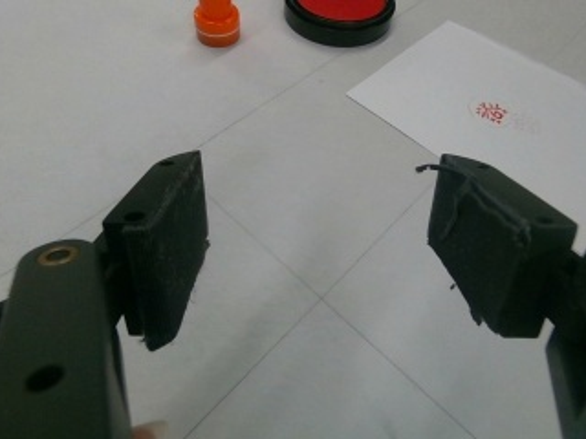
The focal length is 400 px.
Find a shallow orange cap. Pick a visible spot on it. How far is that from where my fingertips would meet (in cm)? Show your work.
Where the fingertips would meet: pixel (310, 202), depth ≈ 10.8 cm
Shallow orange cap: pixel (218, 32), depth ≈ 22.4 cm
Forward = object depth − fingertip depth = 22.4 − 10.8 = 11.6 cm
Right of the fingertips ≈ -4.7 cm
Down from the fingertips ≈ -10.2 cm
Straight-line distance = √(forward² + right² + down²) = √(11.6² + (-4.7)² + (-10.2)²) = 16.1 cm
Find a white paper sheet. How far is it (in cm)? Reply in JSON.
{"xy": [486, 107], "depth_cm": 21.6}
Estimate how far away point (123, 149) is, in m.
0.186
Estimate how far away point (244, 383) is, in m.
0.135
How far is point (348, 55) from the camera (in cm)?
23.3
